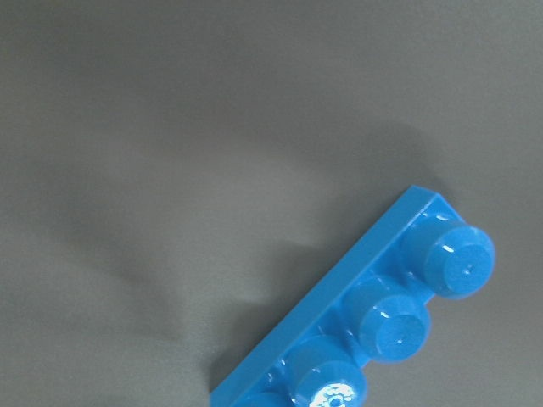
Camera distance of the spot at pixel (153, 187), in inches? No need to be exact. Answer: approximately 6 in
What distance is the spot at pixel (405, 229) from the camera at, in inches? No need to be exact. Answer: approximately 6 in
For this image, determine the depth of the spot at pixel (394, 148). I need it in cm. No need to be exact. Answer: approximately 17 cm
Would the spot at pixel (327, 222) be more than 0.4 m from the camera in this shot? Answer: no
